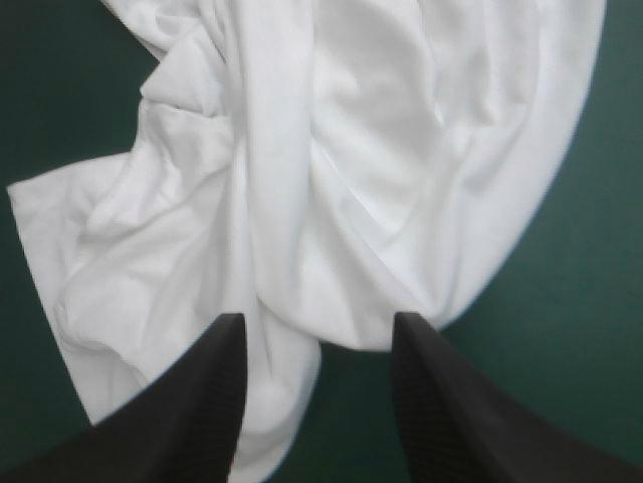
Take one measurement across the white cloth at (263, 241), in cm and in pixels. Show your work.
True size ~ 29.9 cm
Endpoints: (22, 241), (515, 241)
Size in pixels = 515 - 22 = 493 px
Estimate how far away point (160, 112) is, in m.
0.297
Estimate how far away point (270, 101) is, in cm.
25.4
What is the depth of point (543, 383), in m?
0.259
